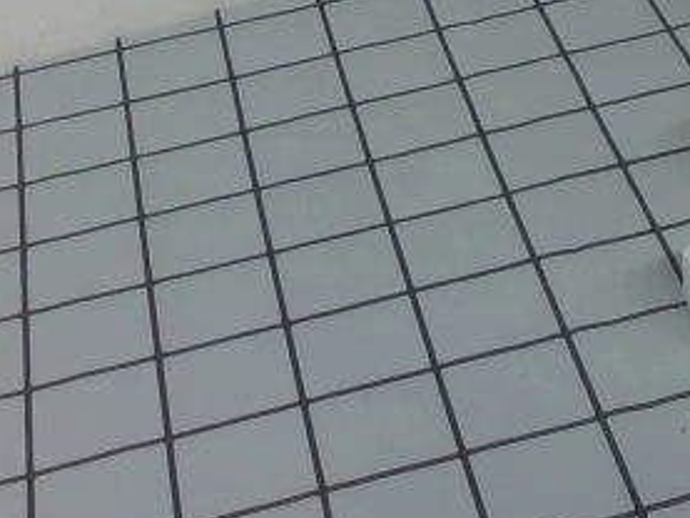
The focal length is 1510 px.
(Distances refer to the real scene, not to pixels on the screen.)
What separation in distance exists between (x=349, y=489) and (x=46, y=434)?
0.378ft

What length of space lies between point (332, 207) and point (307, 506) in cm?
14.5

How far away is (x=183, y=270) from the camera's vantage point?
59.5 centimetres

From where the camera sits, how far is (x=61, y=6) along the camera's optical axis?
0.70m

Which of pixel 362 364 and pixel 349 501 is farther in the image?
pixel 362 364

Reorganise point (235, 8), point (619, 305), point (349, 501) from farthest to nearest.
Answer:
point (235, 8), point (619, 305), point (349, 501)

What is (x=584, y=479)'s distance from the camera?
491mm

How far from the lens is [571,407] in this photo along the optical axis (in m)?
0.51

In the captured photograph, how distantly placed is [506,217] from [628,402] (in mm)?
104

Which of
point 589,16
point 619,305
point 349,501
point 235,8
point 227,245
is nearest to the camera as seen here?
point 349,501

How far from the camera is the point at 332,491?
505 millimetres

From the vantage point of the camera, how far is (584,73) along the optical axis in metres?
0.64

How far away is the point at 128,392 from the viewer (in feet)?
1.82

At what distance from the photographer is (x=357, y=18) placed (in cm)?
69.8

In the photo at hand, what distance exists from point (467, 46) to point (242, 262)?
0.508 ft

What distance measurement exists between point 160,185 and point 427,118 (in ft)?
0.38

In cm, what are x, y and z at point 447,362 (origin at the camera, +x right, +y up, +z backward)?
(3.6, -3.7, -53.7)

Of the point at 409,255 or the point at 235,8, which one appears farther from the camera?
the point at 235,8

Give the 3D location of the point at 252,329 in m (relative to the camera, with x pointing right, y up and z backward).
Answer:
(-0.034, -0.026, -0.565)

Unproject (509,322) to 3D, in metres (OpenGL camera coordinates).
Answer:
(0.059, -0.023, -0.545)

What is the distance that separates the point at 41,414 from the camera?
554 millimetres

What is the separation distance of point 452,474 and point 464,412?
2.6cm
